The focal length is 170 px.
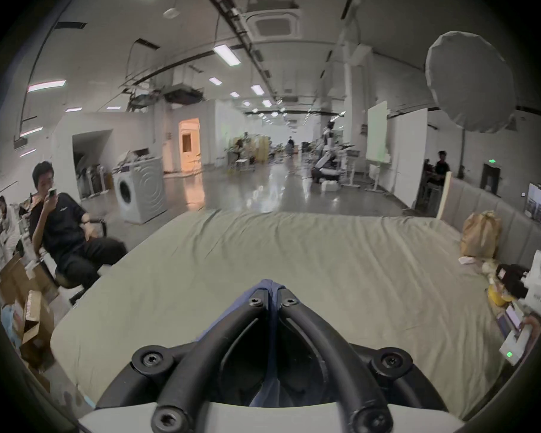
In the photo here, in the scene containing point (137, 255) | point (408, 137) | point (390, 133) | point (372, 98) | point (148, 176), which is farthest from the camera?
point (372, 98)

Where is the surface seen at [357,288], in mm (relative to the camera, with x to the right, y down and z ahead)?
(281, 234, 469)

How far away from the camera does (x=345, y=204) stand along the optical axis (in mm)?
2690

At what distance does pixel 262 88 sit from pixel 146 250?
761.7 centimetres

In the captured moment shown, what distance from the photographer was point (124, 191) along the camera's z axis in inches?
69.00

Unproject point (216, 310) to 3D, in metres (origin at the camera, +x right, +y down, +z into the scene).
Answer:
(-0.152, 0.263, 0.411)

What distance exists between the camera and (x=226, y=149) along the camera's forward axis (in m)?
6.59

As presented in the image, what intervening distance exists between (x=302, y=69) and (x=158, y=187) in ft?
23.01

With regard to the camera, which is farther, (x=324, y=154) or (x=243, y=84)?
(x=243, y=84)

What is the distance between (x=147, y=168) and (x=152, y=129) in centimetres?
551.7

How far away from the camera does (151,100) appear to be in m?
4.65

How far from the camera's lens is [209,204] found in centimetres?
279.0

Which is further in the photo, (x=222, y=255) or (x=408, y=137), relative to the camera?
(x=408, y=137)

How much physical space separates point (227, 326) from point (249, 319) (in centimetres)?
1.2

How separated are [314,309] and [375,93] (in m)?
6.85

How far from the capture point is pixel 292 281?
0.52m

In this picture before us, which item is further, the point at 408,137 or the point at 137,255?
the point at 408,137

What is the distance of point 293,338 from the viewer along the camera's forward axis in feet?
0.23

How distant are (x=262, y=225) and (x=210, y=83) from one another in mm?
7527

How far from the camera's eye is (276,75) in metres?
5.49

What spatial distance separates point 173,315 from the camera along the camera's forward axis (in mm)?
378

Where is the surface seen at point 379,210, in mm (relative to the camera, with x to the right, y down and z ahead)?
(1794, -107, 2428)

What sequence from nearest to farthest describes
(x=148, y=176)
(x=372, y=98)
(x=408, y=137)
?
(x=148, y=176), (x=408, y=137), (x=372, y=98)
